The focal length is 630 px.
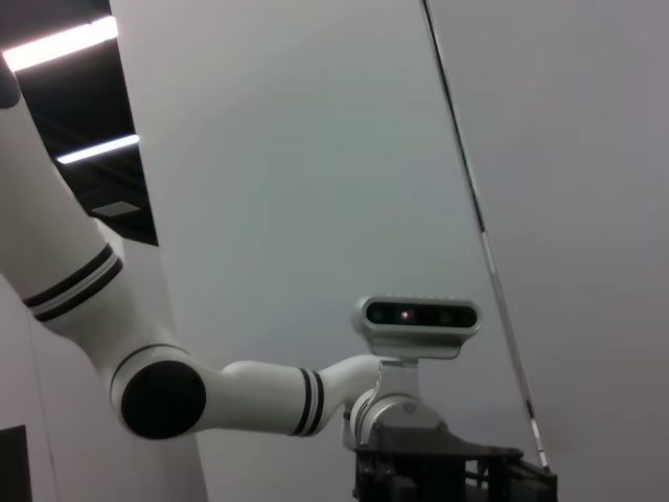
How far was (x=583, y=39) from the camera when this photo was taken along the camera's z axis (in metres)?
0.674

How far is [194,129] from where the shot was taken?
0.802 metres

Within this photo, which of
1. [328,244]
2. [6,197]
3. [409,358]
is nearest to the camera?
[6,197]

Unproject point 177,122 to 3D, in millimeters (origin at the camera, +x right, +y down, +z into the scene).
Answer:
(-210, -165, 810)

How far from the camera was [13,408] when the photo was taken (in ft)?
4.668

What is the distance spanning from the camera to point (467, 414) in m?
0.669

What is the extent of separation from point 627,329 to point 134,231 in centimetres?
707.0

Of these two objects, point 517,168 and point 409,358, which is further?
point 517,168

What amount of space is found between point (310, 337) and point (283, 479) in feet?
0.527

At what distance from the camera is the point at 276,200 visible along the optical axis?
75.9 cm

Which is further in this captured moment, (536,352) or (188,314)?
(188,314)

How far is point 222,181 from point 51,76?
4072 millimetres

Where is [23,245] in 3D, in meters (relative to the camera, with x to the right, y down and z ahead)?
(-0.204, -0.005, 0.410)

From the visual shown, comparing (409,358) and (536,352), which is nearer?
(409,358)

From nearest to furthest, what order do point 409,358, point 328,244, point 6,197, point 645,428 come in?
point 6,197, point 409,358, point 645,428, point 328,244

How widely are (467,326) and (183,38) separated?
56.1 centimetres

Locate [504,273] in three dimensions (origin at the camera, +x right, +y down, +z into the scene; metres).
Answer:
(0.173, 0.022, 0.675)

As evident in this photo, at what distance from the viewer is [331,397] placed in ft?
1.652

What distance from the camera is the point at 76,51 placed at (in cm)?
402.1

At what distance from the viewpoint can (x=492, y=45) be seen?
2.291ft

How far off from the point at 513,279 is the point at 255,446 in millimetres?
346

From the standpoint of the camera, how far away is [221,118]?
0.791 meters

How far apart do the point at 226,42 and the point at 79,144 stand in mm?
5063
